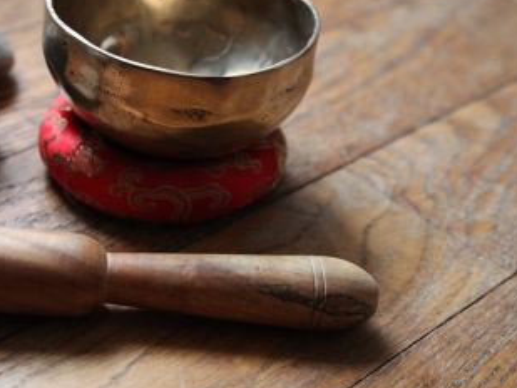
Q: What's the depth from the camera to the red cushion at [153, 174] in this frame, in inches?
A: ~22.0in
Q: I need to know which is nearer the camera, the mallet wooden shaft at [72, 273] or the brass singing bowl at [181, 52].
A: The mallet wooden shaft
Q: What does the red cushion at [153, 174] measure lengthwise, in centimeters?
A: ~9.2cm
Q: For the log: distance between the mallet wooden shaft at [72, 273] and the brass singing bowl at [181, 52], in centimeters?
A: ~16.4cm
